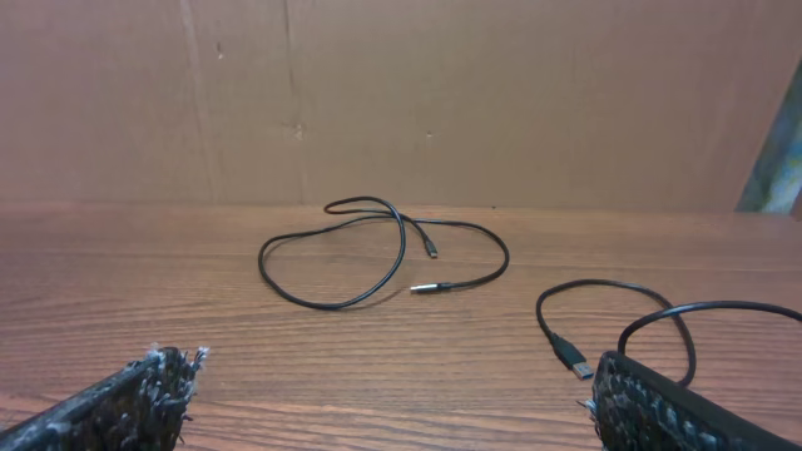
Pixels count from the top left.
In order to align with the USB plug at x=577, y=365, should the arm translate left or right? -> right
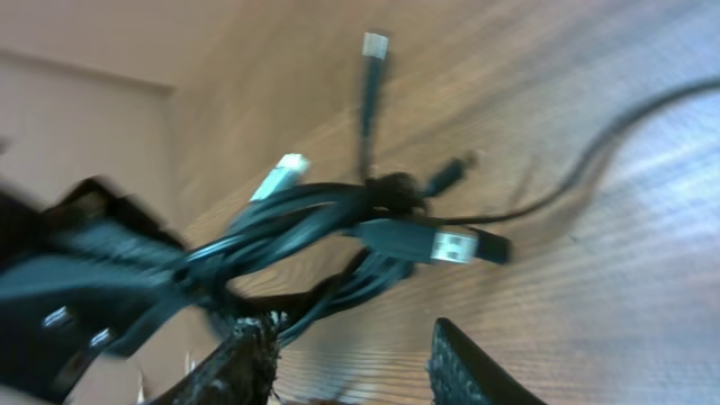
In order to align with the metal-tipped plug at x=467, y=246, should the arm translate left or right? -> right
